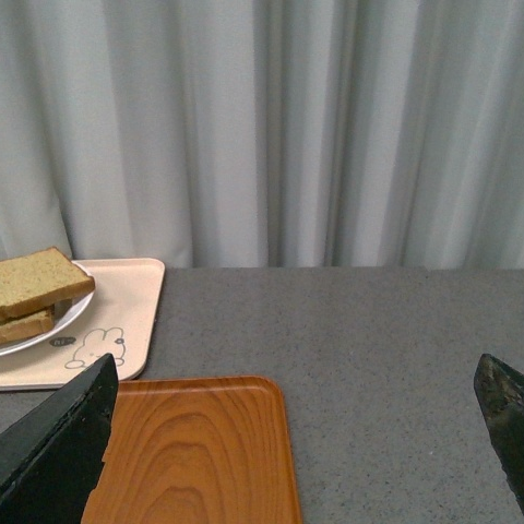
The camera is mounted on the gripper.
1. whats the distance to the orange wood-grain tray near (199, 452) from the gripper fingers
Around 0.343 m, I'd say.
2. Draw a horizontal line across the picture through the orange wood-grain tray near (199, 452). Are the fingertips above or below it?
The fingertips appear above the orange wood-grain tray near (199, 452) in the picture.
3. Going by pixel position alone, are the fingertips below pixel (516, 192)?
Yes.
